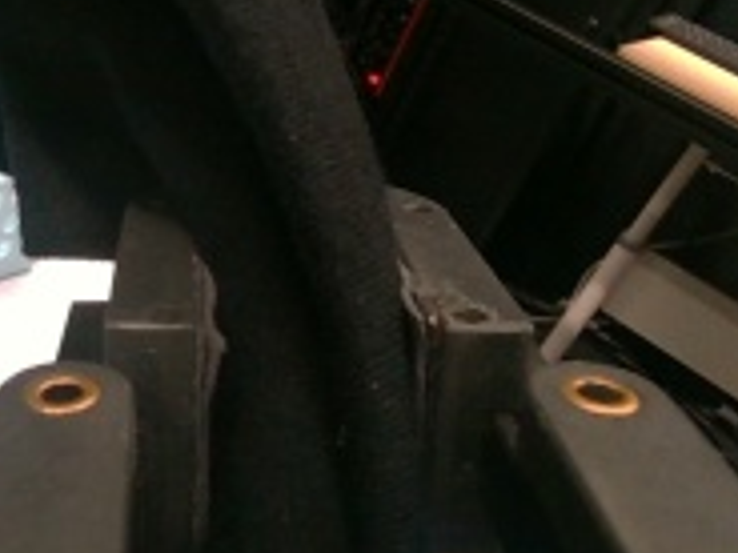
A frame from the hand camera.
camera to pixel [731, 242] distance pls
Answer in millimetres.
Approximately 1727 mm.

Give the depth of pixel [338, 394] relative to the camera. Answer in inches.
Approximately 3.1 in.

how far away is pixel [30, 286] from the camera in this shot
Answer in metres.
Approximately 0.400 m.

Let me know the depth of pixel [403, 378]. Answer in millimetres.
Approximately 79 mm.

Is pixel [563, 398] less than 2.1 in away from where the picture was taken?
No.

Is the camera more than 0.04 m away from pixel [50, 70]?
Yes.

